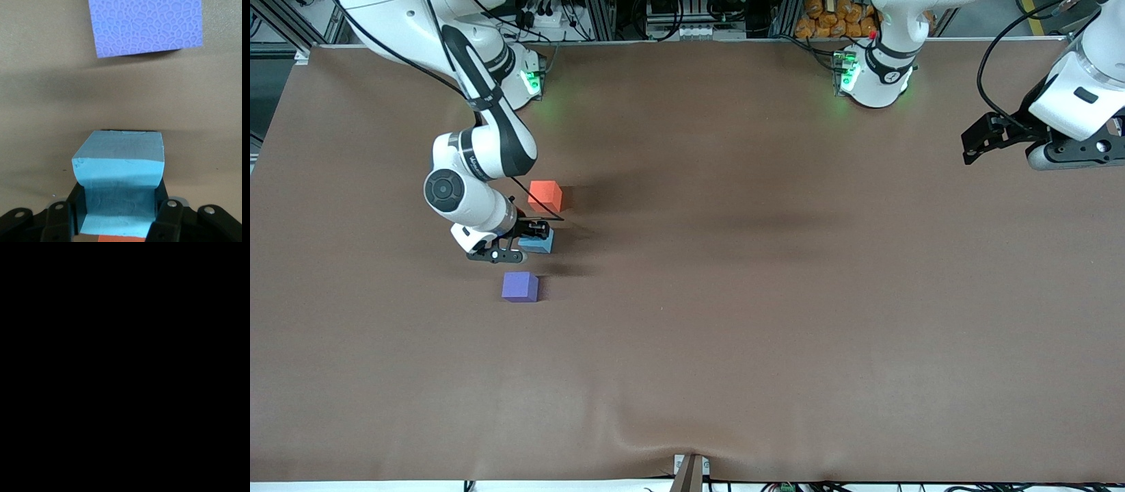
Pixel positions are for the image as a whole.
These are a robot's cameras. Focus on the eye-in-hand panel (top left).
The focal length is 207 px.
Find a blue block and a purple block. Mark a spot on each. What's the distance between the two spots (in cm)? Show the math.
Blue block: pixel (119, 178), depth ~ 13.9 cm
Purple block: pixel (143, 19), depth ~ 9.8 cm
Gap across the image ~ 9.0 cm
Depth gap = 13.9 - 9.8 = 4.1 cm
Total distance = sqrt(gap across the image**2 + depth gap**2) = sqrt(9.0**2 + 4.1**2) = 9.9 cm
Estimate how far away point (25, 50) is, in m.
0.166
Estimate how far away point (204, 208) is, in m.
0.113
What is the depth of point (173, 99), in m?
0.172
